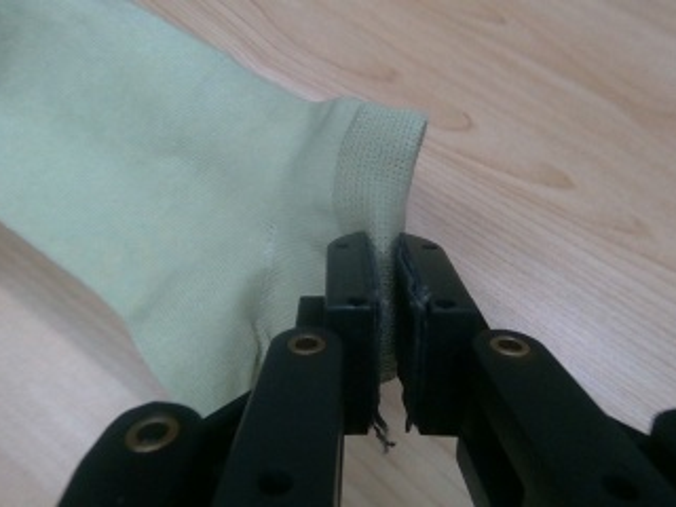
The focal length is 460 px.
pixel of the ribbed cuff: 368,176
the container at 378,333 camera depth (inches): Not visible
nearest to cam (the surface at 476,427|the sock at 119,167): surface at 476,427
